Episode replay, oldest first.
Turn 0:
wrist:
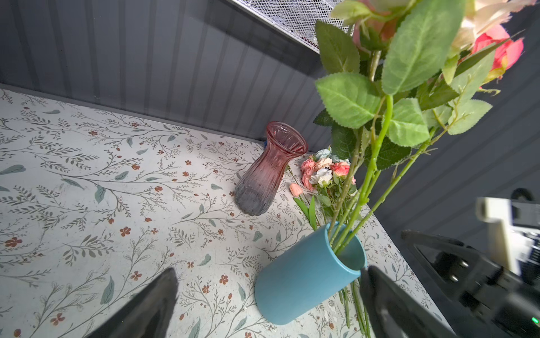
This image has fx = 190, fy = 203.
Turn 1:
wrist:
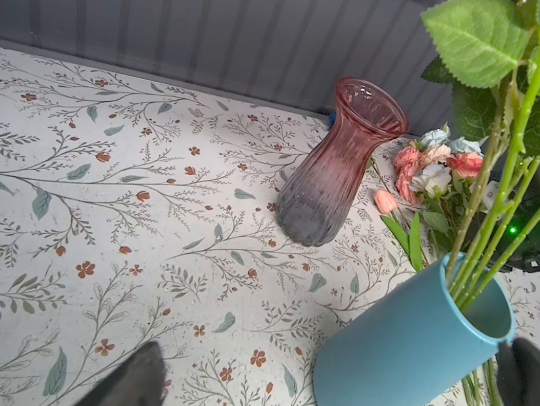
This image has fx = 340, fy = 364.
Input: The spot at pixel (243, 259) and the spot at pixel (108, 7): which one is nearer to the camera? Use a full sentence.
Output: Of the spot at pixel (243, 259) and the spot at pixel (108, 7), the shallower in depth is the spot at pixel (243, 259).
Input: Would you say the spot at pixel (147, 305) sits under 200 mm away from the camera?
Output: No.
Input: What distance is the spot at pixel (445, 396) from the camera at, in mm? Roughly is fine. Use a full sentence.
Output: The distance from the camera to the spot at pixel (445, 396) is 435 mm.
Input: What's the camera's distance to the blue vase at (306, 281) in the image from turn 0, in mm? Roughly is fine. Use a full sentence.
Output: The depth of the blue vase at (306, 281) in the image from turn 0 is 270 mm.
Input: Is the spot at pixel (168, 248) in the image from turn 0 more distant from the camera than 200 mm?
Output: Yes.
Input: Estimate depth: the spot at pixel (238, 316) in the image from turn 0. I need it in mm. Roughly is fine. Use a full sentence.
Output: The spot at pixel (238, 316) in the image from turn 0 lies at roughly 337 mm from the camera.
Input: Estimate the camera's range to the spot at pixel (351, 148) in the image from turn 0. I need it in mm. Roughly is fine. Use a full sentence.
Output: The distance from the camera to the spot at pixel (351, 148) in the image from turn 0 is 204 mm.
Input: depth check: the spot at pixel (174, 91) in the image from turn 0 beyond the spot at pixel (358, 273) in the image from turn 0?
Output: Yes.
